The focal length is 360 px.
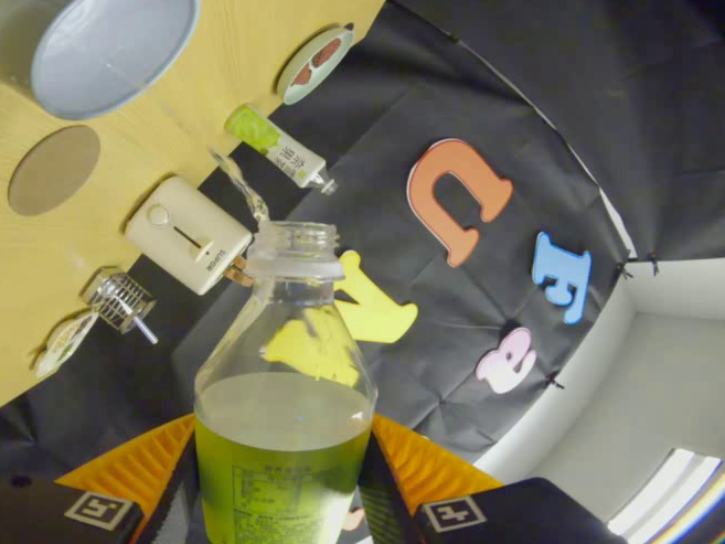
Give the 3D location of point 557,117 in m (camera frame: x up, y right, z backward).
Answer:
(0.583, 0.704, -0.958)

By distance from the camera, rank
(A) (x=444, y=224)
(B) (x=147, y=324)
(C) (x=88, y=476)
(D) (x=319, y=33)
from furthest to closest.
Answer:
(A) (x=444, y=224) > (B) (x=147, y=324) > (D) (x=319, y=33) > (C) (x=88, y=476)

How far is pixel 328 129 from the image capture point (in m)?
0.784

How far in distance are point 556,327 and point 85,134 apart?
1.446 metres

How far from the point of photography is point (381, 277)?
35.81 inches

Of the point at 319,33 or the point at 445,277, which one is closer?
the point at 319,33

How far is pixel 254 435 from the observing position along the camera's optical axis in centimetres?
8.9

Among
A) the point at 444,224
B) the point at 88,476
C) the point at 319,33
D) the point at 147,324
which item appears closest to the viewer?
the point at 88,476

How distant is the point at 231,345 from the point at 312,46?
642 mm

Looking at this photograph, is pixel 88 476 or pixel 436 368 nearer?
pixel 88 476

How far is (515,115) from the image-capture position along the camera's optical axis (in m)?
0.951

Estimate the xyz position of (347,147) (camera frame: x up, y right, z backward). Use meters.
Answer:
(0.342, -0.026, -0.808)

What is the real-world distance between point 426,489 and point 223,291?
0.774m

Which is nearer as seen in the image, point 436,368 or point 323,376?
point 323,376

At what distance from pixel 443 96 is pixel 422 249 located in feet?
1.637

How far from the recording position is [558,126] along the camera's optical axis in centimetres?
99.0

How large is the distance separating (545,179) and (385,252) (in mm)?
657

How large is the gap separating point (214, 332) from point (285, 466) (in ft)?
2.557

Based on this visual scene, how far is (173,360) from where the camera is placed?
2.485ft

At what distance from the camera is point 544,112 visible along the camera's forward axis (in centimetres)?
96.9

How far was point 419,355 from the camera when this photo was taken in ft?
3.248

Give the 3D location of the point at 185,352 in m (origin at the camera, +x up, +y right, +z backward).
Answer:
(-0.228, -0.420, -0.766)

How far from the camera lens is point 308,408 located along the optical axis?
0.095 meters
